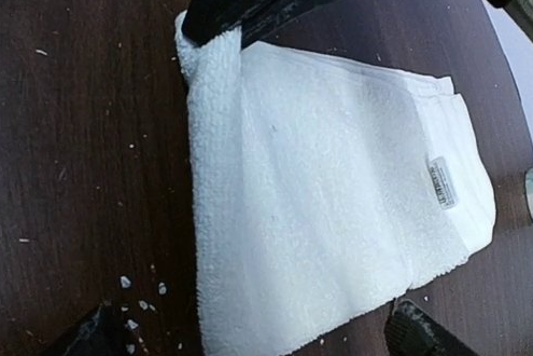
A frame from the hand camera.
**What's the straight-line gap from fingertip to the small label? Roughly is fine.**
7 in.

